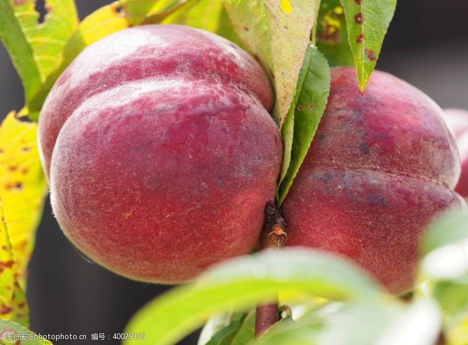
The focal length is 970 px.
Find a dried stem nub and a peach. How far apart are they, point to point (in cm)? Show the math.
Dried stem nub: pixel (275, 224), depth ~ 27.8 cm
Peach: pixel (160, 151), depth ~ 26.1 cm
Gap across the image ~ 3.8 cm
Depth gap = 27.8 - 26.1 = 1.7 cm
Distance = sqrt(gap across the image**2 + depth gap**2) = sqrt(3.8**2 + 1.7**2) = 4.2 cm
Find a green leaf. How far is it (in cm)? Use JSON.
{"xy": [305, 114], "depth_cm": 27.9}
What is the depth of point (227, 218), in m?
0.269
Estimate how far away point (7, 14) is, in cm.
32.3
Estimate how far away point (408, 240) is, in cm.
27.8
